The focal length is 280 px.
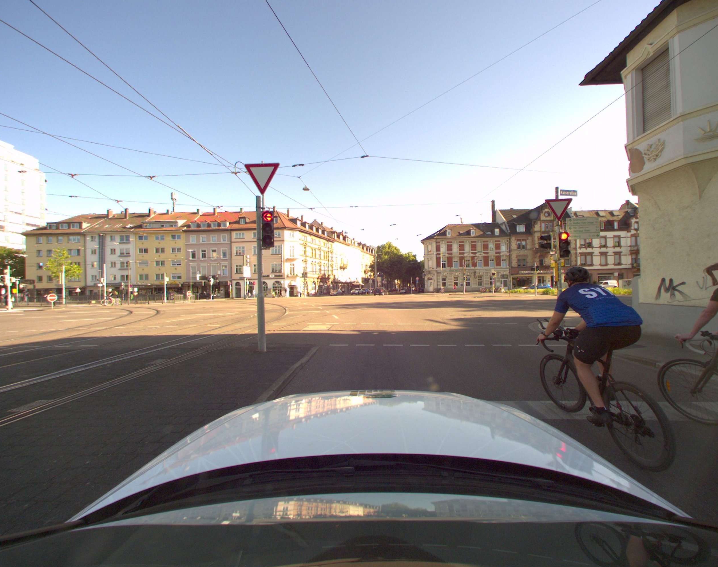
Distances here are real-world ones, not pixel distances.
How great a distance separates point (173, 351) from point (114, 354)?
1244mm

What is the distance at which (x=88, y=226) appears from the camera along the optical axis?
206ft

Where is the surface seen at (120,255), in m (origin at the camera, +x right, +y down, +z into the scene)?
(-50.01, -5.88, 60.63)

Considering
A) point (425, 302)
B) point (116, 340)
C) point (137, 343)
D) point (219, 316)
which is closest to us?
point (137, 343)

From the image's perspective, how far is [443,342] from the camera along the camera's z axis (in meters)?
7.28

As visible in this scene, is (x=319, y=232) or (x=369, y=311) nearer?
(x=369, y=311)

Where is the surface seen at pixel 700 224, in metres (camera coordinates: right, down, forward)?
(7.56, -1.29, 5.83)

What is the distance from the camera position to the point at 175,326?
1115 cm

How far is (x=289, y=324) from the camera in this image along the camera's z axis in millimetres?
10781

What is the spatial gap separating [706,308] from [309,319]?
1132cm

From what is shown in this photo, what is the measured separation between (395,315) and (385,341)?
6.31 m

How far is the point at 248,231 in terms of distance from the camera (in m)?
59.2

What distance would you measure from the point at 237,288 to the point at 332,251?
86.1 ft

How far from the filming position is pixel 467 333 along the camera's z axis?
8475 mm

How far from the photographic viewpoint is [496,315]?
12.8m

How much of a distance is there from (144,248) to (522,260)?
260 ft

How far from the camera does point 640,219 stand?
720 cm

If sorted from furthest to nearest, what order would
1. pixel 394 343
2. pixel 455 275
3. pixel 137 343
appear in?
pixel 455 275 → pixel 137 343 → pixel 394 343

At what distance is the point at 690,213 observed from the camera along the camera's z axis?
238 inches

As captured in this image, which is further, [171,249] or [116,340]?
[171,249]

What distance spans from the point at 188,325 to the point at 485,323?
11670 mm

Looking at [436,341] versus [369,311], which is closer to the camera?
[436,341]

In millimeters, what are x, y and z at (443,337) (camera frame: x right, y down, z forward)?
(2510, 1556, 8035)
